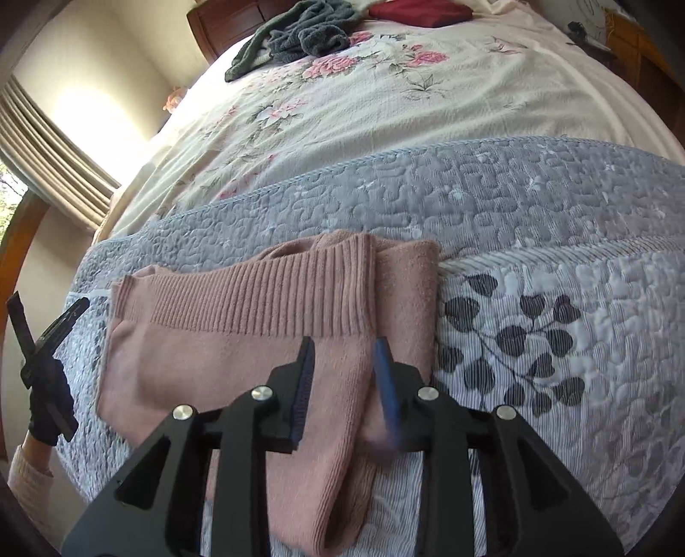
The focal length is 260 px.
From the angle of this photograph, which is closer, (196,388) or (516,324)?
(516,324)

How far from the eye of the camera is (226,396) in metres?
0.210

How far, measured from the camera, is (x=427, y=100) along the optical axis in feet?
1.062

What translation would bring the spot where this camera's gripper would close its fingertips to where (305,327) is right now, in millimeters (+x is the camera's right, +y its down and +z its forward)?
(-33, 1, 86)

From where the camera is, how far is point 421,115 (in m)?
0.294

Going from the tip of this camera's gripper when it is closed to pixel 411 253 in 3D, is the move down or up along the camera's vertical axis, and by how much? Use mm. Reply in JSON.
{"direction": "up", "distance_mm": 58}

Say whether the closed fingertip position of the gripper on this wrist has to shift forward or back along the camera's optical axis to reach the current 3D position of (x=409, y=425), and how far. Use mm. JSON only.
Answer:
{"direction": "back", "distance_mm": 59}

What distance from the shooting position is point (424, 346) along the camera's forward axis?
171mm

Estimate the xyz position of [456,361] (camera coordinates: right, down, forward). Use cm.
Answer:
(8.1, 5.7, 17.1)

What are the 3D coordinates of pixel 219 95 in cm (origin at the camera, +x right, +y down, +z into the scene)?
(-45.6, -68.5, 70.5)

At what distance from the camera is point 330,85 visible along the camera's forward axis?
1.480 ft

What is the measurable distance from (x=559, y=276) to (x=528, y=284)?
0.101 ft

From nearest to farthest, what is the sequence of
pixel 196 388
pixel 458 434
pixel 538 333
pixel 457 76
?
pixel 458 434 → pixel 538 333 → pixel 196 388 → pixel 457 76

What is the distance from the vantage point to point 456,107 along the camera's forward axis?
281 millimetres

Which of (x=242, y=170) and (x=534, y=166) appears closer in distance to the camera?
(x=534, y=166)

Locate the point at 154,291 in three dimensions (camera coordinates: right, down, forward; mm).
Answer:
(-280, 13, 317)

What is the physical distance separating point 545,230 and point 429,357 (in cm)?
15.1

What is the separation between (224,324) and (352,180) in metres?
0.217

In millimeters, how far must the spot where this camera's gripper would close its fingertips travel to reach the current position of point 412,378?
44

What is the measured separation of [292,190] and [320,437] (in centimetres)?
30.1

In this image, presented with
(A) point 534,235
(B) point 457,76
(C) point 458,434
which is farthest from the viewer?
(B) point 457,76

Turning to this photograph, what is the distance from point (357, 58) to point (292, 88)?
0.180m

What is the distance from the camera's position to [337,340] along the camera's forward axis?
0.201 m

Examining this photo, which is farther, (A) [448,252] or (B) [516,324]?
(A) [448,252]

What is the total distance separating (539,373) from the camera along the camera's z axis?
13.5cm

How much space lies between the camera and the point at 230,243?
1.151 feet

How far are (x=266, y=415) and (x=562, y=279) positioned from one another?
8.47 inches
